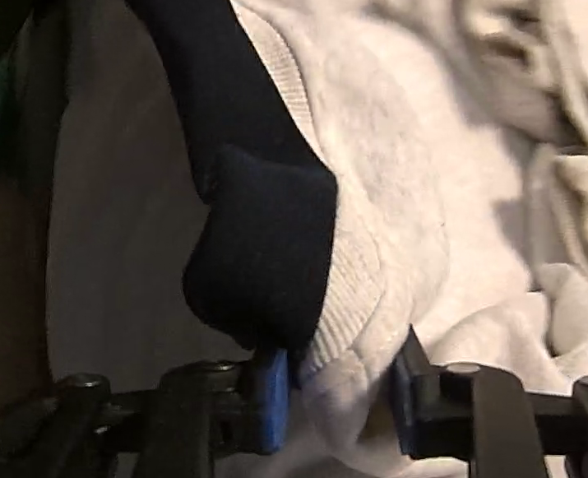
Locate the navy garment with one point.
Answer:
(239, 132)

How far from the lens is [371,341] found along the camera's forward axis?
12.4 cm

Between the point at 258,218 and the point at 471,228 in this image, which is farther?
the point at 471,228

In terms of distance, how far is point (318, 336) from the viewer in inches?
4.79

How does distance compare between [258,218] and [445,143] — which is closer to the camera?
[258,218]

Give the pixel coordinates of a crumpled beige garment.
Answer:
[585,165]

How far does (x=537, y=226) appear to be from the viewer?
31.0 centimetres

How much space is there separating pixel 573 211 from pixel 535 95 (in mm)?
76

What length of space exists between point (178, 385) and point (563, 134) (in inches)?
11.82

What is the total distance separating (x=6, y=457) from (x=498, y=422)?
66 millimetres

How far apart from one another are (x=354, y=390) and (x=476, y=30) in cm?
26.0

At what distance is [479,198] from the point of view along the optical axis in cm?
30.3

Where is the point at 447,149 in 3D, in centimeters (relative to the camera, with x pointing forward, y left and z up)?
(30.6, -7.8, 4.6)

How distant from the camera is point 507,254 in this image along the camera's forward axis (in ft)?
0.968

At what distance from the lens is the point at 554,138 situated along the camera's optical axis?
33.0 cm

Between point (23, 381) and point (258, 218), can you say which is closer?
point (258, 218)

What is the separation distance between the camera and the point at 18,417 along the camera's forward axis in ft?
0.261

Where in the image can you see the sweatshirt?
(420, 149)

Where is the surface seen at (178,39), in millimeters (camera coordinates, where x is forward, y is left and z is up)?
(140, 28, 47)

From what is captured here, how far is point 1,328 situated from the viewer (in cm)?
66.2
